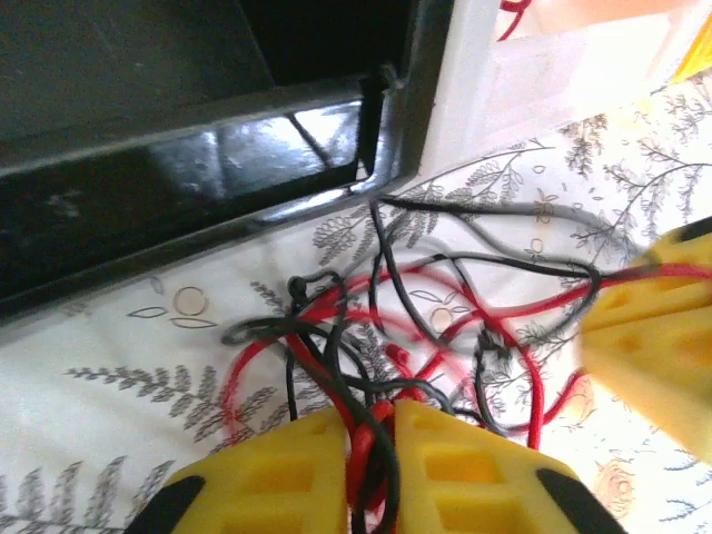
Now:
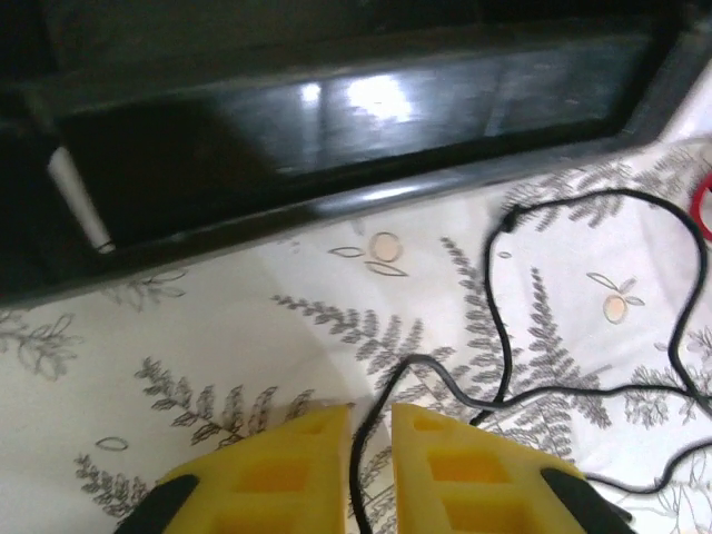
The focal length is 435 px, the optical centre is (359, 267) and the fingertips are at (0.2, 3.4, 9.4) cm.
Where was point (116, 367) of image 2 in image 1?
out of view
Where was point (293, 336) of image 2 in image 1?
[95, 406]
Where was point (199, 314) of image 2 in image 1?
out of view
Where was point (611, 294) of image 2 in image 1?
[437, 307]
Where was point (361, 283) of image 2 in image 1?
[167, 340]
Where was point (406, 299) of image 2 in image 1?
[219, 348]
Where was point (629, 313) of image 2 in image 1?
[456, 321]
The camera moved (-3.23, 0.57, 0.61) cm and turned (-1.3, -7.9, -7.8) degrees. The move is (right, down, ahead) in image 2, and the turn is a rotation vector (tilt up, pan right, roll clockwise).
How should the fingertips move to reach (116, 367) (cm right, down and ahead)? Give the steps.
In image 1: out of view, so can't triangulate
Depth ≈ 8.2 cm
Right of the camera = (x − centre x) × depth / focal length = (116 − 359) × 8.2 / 435 = -4.6 cm
Down from the camera = (y − centre y) × depth / focal length = (367 − 267) × 8.2 / 435 = 1.9 cm
Offset = (right, down, depth) − fingertips = (-4.6, 1.9, 8.2) − (0.2, 3.4, 9.4) = (-4.8, -1.5, -1.2) cm
Would closing now pinch that exact spot? no
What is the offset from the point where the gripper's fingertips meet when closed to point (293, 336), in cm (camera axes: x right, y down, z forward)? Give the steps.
In image 1: (95, 406)
Lens distortion: small
Without the rotation = (95, 406) rotated by (1.3, 7.9, 7.8) degrees = (158, 356)
Parallax in x = 158 − 293 = -135 px
Pixels from centre = 158 − 359 = -201 px
Depth = (focal length × move right − pixels from centre × move ahead) / parallax = (435 × (-3.23) − (-201) × 0.61) / (-135) = (-1405.05 − (-122.61)) / (-135) = -1282.44 / (-135) = 9.5 cm
Right of the camera = (x − centre x) × depth / focal length = (293 − 359) × 9.5 / 435 = -1.4 cm
Down from the camera = (y − centre y) × depth / focal length = (336 − 267) × 9.5 / 435 = 1.5 cm
Offset = (right, down, depth) − fingertips = (-1.4, 1.5, 9.5) − (0.2, 3.4, 9.4) = (-1.6, -1.9, 0.1) cm
Would closing now pinch that exact spot? maybe
